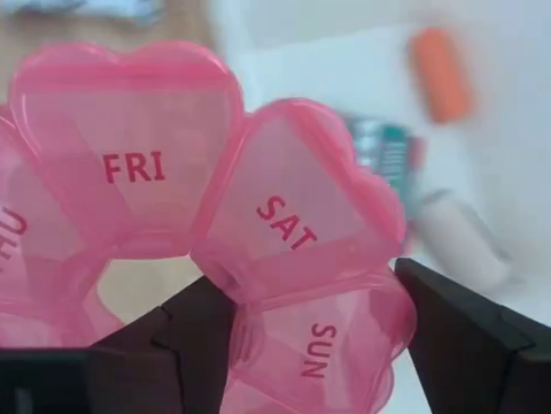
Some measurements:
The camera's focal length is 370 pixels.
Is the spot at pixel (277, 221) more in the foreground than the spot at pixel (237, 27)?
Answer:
Yes
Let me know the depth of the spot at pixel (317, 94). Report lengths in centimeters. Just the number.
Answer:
42.2
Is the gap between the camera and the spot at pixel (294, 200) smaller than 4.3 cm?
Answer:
No
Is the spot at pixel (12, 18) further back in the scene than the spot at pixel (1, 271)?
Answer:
Yes
